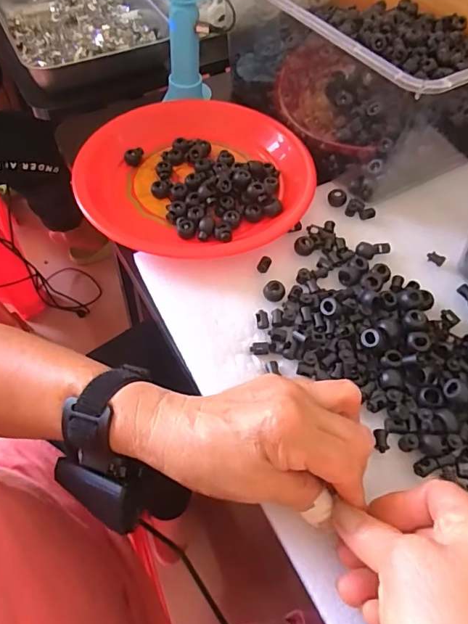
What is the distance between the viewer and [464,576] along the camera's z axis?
211 millimetres

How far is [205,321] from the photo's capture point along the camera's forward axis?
1.202ft

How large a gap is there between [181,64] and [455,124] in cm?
28.7

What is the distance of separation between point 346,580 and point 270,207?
0.283 m

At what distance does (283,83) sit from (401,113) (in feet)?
0.441

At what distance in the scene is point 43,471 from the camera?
455 mm

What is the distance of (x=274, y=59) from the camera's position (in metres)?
0.499

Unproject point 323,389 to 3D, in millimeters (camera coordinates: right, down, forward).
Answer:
(55, 45, 304)

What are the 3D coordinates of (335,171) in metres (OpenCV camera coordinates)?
(0.100, -0.149, 0.450)

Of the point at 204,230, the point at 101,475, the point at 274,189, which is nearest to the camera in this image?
the point at 101,475

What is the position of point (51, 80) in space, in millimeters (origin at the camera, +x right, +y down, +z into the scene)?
(-219, -281, 484)

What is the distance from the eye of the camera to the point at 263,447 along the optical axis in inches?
10.09

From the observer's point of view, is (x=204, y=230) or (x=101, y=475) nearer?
(x=101, y=475)

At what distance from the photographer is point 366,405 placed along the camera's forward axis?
1.112ft

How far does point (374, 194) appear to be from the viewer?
17.07 inches

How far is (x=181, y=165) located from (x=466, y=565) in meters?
0.385

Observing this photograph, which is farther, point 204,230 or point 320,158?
point 320,158

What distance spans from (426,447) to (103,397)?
0.215 meters

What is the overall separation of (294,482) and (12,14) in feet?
2.278

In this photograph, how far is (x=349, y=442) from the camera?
27.9 centimetres

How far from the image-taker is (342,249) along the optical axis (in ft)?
1.319

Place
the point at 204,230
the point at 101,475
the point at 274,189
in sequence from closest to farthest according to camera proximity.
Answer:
the point at 101,475 < the point at 204,230 < the point at 274,189

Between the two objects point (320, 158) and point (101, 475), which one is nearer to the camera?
point (101, 475)
